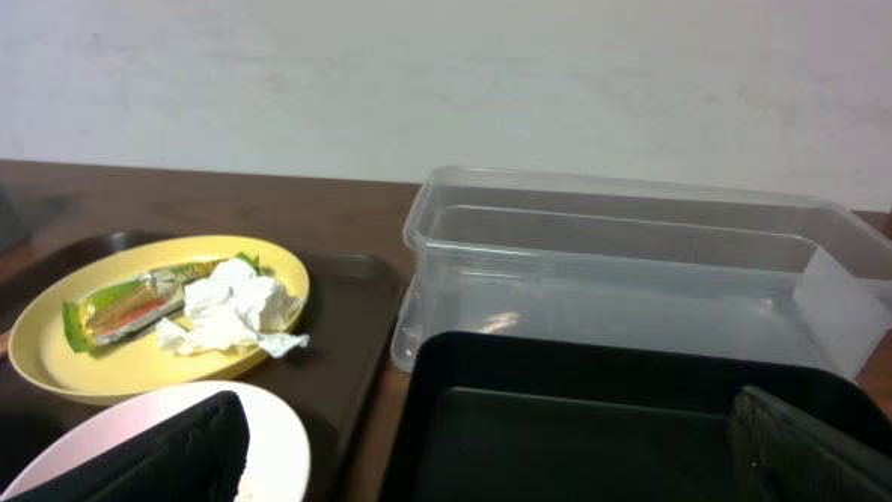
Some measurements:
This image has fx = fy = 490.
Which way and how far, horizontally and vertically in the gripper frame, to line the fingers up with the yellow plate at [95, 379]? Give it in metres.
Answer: Go 0.241 metres left and 0.127 metres down.
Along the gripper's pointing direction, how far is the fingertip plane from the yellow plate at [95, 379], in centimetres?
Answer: About 17.1 centimetres.
